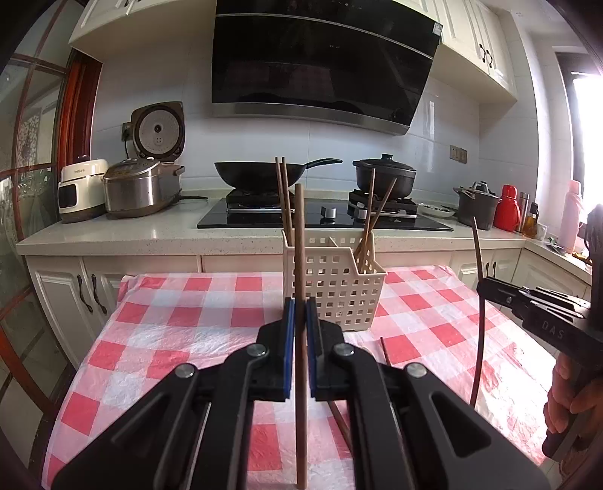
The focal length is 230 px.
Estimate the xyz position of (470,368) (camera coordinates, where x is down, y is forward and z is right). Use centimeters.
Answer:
(18.4, 25.0, 26.2)

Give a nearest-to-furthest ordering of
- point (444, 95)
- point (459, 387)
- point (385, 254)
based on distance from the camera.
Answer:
point (459, 387) → point (385, 254) → point (444, 95)

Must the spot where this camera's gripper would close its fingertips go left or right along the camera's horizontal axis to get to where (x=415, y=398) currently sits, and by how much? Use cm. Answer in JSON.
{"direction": "right", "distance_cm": 3.2}

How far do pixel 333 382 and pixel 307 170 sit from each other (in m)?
1.055

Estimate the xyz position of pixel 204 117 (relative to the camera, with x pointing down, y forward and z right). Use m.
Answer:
(-0.582, 0.860, -0.430)

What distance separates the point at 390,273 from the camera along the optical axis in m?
0.563

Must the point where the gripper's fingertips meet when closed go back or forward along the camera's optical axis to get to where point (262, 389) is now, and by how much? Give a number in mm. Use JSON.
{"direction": "back", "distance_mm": 69}

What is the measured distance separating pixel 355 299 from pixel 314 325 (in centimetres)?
25.1

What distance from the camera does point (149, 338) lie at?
0.289m

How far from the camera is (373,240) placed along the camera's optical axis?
0.367 m

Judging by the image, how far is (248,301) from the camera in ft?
1.377

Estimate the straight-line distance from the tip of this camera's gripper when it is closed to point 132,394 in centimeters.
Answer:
26.1

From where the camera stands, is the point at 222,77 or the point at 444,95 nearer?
the point at 222,77

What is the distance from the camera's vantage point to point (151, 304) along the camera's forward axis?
371 mm

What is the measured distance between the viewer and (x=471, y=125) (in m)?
1.084

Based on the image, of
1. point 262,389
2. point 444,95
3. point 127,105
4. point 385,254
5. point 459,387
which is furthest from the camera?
point 444,95

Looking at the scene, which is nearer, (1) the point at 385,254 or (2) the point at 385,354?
(2) the point at 385,354

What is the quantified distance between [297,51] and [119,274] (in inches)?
36.89

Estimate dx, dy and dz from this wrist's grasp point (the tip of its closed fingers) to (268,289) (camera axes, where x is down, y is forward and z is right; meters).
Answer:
(0.049, 0.337, -0.064)

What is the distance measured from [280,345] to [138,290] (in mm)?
473

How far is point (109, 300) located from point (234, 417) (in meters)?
0.698

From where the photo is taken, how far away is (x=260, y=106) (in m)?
0.809

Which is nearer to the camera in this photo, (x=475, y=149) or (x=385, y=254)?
(x=385, y=254)

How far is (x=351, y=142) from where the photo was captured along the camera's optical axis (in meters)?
1.026

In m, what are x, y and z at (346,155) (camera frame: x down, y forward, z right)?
(-0.445, 1.046, 0.219)

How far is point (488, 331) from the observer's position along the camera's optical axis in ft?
1.057

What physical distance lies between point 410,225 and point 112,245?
0.841 metres
